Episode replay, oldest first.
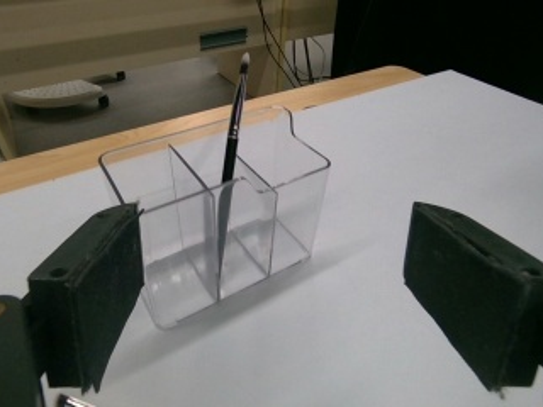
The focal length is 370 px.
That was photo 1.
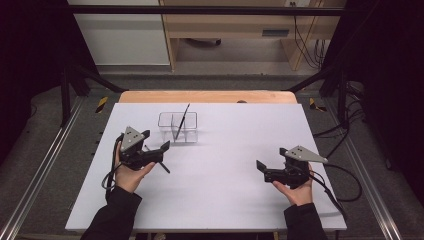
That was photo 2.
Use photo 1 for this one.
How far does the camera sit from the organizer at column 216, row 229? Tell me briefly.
20.3 centimetres or so.
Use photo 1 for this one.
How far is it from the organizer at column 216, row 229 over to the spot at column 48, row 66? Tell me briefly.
Just about 129.7 centimetres.
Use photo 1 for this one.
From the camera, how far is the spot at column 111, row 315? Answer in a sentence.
That's 7.6 centimetres.
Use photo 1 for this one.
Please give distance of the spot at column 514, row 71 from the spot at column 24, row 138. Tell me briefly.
Approximately 182.4 centimetres.
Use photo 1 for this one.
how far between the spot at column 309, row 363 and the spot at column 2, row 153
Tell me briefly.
Roughly 141.5 centimetres.
